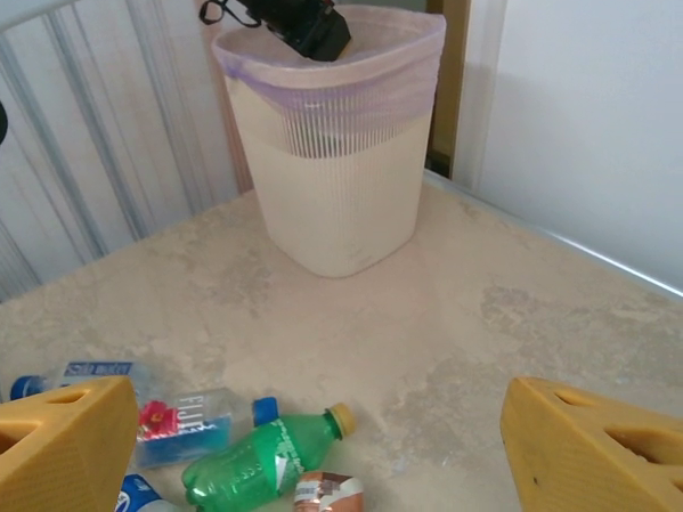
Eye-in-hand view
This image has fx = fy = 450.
Facing the lens head-on, would the green bottle at pixel x=238, y=478 be off to your right or left?
Answer: right
Would turning the camera left swing it away from or toward the green bottle at pixel x=238, y=478?
Answer: toward
